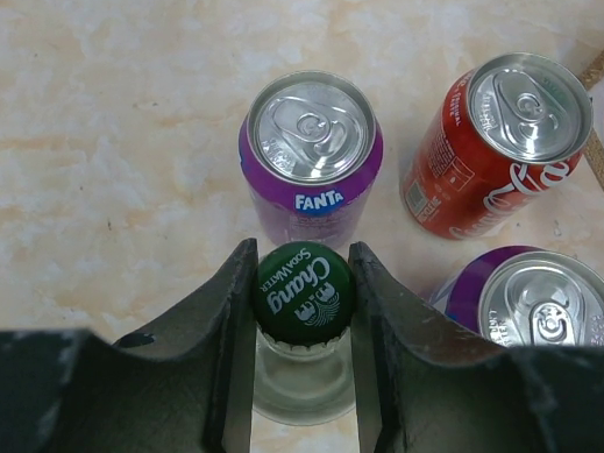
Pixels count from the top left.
I'm curious how long the beverage at (505, 136) is. [cm] 11 cm.
When you look at this photo, can you tell me which of the two, the green cap or the beverage at (505, 136), is positioned farther away from the camera that took it? The beverage.
Would you say the green cap is wider than 1 cm? Yes.
